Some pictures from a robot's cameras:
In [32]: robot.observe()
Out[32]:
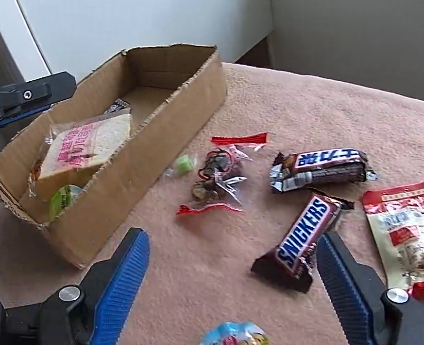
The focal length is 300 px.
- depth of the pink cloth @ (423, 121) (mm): 245
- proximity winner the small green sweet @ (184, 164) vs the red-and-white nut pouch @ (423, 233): red-and-white nut pouch
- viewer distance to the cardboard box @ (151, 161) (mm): 258
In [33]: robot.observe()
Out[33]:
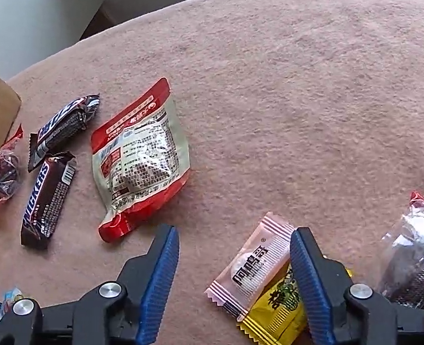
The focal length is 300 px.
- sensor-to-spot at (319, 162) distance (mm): 141
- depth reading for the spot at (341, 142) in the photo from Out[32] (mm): 255
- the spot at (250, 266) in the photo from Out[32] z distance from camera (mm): 198
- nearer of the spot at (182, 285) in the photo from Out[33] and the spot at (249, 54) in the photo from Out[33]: spot at (182, 285) in the photo from Out[33]
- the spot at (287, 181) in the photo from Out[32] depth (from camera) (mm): 228
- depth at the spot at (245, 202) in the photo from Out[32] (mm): 239
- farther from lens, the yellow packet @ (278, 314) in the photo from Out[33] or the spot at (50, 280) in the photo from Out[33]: spot at (50, 280) in the photo from Out[33]
